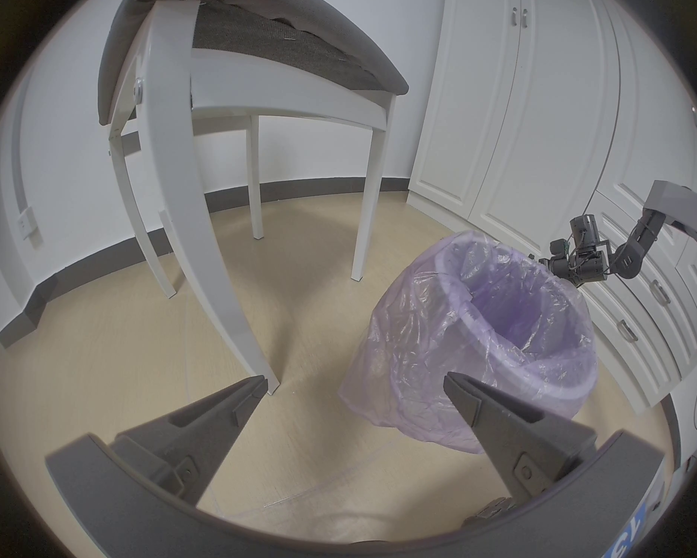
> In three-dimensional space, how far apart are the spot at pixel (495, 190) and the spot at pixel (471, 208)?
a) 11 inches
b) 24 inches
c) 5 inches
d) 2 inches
c
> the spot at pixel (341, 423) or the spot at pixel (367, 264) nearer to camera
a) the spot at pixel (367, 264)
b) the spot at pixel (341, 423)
b
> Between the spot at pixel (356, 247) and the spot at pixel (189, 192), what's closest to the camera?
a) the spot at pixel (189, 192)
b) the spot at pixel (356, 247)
a
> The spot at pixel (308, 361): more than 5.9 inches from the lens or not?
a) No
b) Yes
b
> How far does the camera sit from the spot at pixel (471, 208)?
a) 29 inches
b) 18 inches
a
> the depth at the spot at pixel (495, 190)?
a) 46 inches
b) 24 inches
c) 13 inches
b
